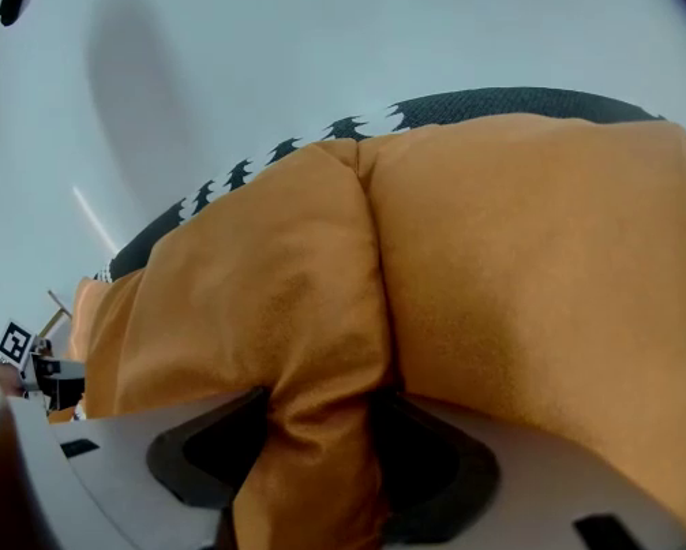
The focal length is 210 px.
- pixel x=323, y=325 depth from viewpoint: 88 mm
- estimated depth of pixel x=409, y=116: 160 mm
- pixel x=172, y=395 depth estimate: 84 mm
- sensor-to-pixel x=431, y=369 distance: 79 mm
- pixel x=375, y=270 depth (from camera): 99 mm
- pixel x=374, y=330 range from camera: 88 mm
